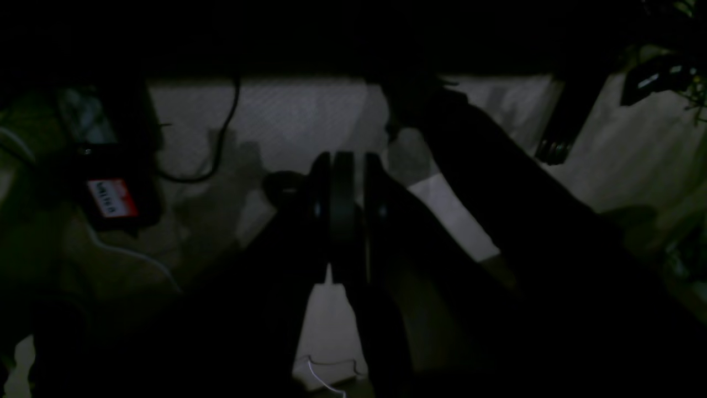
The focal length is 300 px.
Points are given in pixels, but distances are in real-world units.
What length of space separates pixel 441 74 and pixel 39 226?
0.60 metres

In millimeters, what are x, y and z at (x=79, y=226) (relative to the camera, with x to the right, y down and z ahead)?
(-375, 37, 408)

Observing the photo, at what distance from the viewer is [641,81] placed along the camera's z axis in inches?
22.94

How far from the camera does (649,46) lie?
1.780ft

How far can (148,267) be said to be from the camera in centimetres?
47.8

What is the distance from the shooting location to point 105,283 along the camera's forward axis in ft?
1.53

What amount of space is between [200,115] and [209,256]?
0.24 m

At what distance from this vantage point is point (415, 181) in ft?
1.84

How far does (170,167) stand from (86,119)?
0.10 m

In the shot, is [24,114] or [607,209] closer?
[24,114]

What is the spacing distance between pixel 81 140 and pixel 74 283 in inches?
9.25

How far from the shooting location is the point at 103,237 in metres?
0.43

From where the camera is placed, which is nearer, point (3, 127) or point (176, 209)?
point (3, 127)

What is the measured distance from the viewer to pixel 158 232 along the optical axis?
1.488 ft

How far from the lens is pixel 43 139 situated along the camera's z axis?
0.34 m

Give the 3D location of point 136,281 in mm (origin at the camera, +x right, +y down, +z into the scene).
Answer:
(-351, 132, 483)

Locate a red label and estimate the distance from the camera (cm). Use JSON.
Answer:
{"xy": [111, 199], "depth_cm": 38.1}

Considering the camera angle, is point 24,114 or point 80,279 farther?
point 80,279
